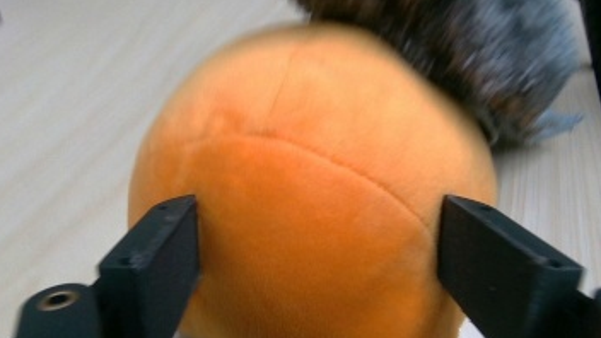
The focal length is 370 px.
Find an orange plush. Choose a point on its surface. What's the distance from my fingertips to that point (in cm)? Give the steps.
Where the fingertips would meet: at (316, 219), depth: about 11.4 cm
Orange plush: at (318, 147), depth: about 8.5 cm
Ahead = object depth - fingertip depth = 8.5 - 11.4 = -2.9 cm
Right of the fingertips: about -0.2 cm
Down from the fingertips: about -1.8 cm
Distance = sqrt(ahead^2 + right^2 + down^2) = sqrt((-2.9)^2 + (-0.2)^2 + (-1.8)^2) = 3.4 cm
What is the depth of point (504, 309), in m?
0.071
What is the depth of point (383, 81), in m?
0.108
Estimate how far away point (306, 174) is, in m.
0.084
